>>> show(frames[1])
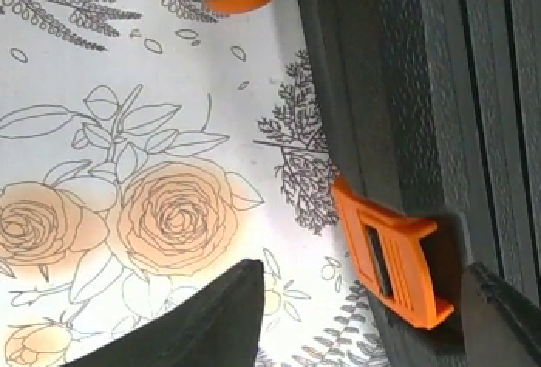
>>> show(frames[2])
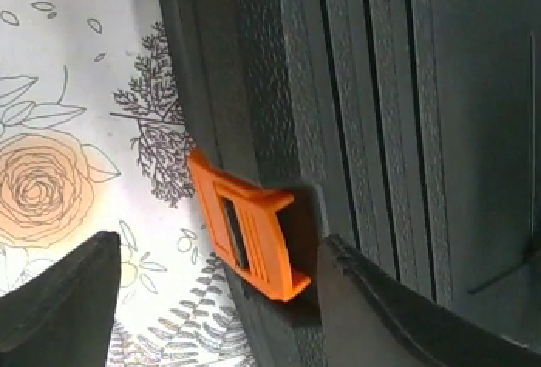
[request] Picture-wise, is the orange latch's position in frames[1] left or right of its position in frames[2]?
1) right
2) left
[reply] 1) right
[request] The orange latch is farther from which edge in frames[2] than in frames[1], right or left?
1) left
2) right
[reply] 2) right
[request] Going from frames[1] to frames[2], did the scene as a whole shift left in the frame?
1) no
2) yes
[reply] 2) yes
